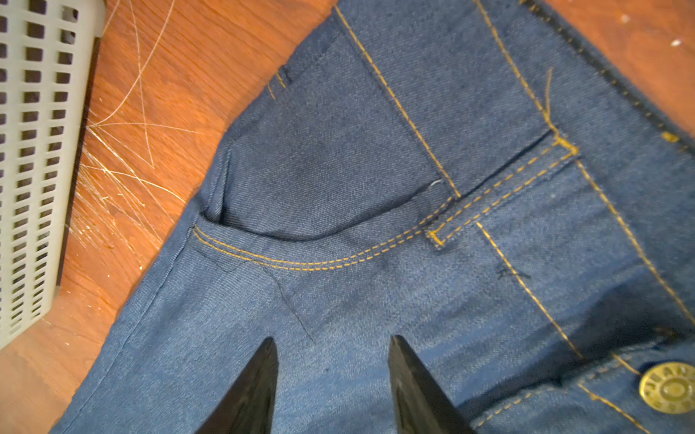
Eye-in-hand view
[request] How far does the camera sit from point x=545, y=275?
[reply] 105 millimetres
[request] Point x=132, y=258: more than 400 millimetres from the lens or not? Return a boolean.
[reply] false
[request] What's the camera's distance to point x=513, y=37?
[reply] 89 millimetres
[request] Tell me the distance from the camera to point x=588, y=243.
[reply] 98 millimetres
